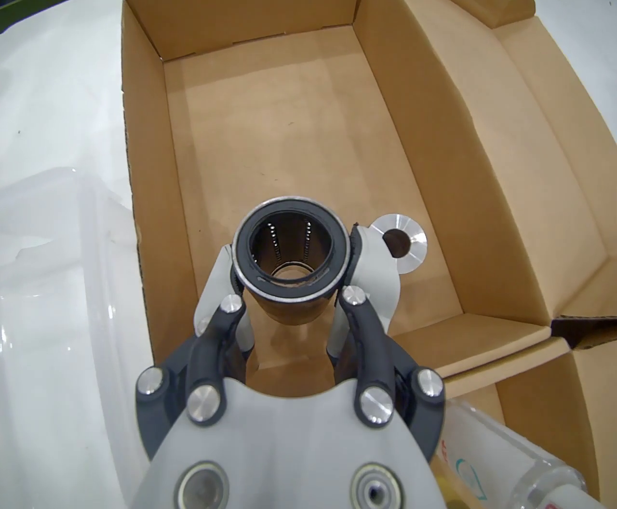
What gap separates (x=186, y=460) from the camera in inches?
1.86

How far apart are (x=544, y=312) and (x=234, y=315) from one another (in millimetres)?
167

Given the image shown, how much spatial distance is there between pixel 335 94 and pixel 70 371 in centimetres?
33.5

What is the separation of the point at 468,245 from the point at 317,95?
0.615 ft

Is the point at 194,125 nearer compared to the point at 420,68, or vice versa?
the point at 420,68

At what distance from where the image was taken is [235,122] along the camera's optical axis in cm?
21.2

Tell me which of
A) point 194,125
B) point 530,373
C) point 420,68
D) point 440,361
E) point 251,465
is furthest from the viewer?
point 194,125

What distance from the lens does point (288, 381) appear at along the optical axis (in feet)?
0.507

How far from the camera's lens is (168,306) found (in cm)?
13.5

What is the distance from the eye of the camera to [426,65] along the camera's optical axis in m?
0.161

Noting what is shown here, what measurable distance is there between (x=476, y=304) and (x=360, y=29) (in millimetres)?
282

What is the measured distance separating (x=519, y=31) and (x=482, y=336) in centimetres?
38.7

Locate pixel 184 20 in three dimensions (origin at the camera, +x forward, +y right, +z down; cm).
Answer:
(19.3, -10.5, -20.4)

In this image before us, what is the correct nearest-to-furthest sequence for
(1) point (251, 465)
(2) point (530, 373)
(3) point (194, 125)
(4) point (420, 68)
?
(1) point (251, 465) → (2) point (530, 373) → (4) point (420, 68) → (3) point (194, 125)

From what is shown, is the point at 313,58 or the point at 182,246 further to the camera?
the point at 313,58

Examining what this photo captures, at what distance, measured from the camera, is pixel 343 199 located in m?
0.199

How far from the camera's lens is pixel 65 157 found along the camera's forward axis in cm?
21.0

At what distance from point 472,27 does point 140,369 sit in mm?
445

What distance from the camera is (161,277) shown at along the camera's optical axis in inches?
5.35

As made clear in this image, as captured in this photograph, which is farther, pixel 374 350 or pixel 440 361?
pixel 440 361

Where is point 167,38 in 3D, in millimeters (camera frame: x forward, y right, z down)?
(204, -126, -196)

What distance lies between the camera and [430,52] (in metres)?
0.155

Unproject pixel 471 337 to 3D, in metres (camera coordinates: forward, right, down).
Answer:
(0.134, 0.103, 0.056)
